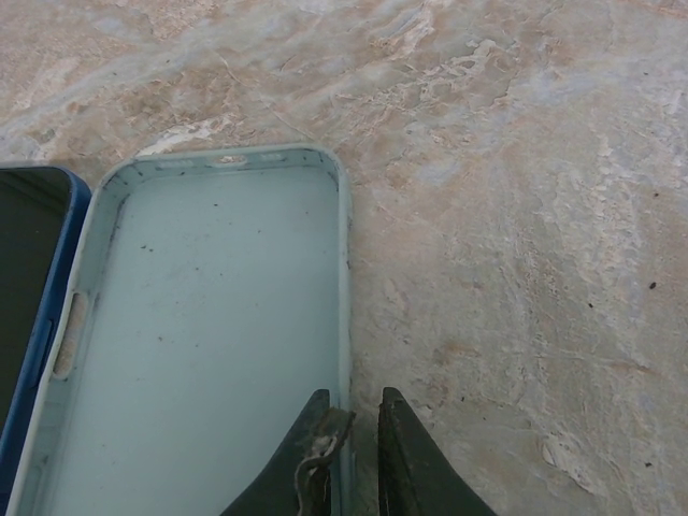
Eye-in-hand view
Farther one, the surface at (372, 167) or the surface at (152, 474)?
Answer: Looks like the surface at (372, 167).
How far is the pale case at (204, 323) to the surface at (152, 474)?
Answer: That's roughly 0.038 meters.
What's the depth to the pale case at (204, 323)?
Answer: 0.112 meters, roughly.
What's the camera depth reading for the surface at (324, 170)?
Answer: 0.127 meters, roughly.
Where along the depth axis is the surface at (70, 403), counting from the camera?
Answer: It's about 0.107 meters away.
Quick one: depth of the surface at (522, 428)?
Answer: I'd estimate 0.095 meters.
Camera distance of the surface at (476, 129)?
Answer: I'd estimate 0.126 meters.
